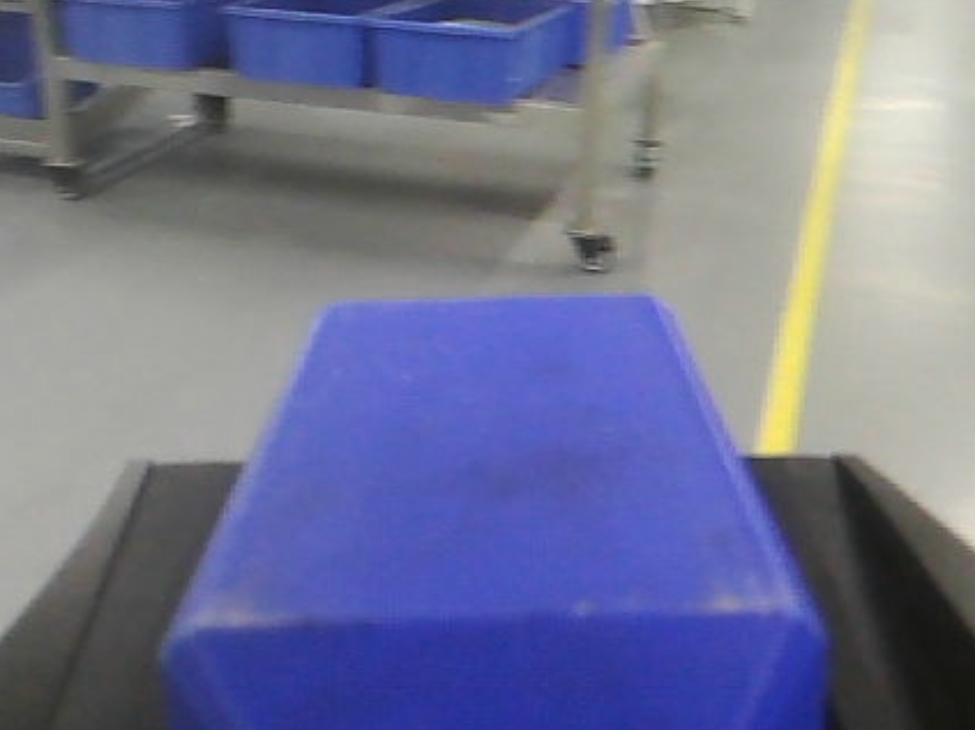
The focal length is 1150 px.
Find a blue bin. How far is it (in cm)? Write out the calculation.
Pixel: (501, 586)
Edges: (203, 556), (789, 556)
Span in the image = 789 − 203 = 586 px
True span ≈ 3.9 cm
Distance from the camera = focal length × true span / span in the image = 1150 × 3.9 / 586 = 7.7 cm
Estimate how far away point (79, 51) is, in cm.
277.5
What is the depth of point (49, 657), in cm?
8.2
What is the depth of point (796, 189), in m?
3.062
